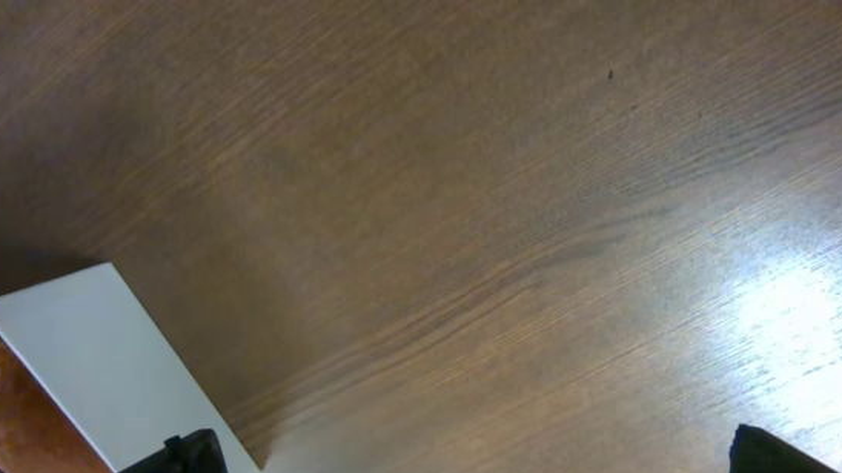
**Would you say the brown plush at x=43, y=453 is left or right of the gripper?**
Left.

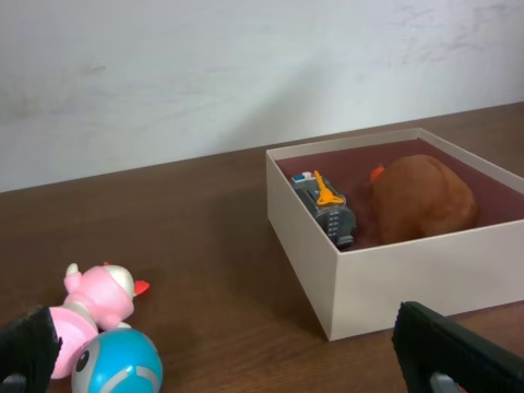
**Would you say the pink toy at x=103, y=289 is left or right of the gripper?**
Left.

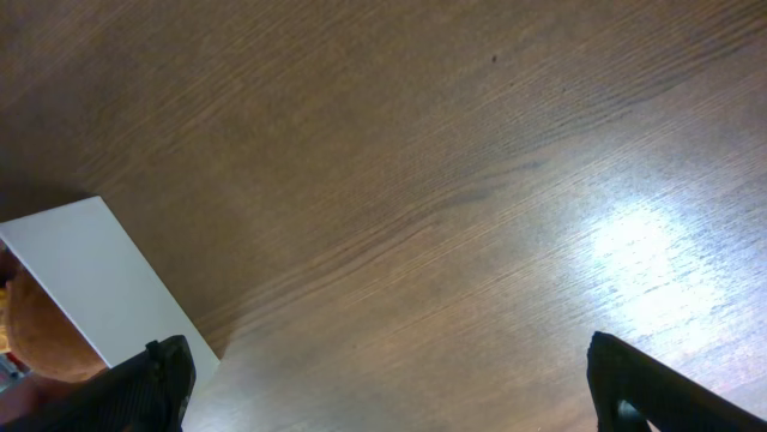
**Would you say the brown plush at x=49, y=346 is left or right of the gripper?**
Left.

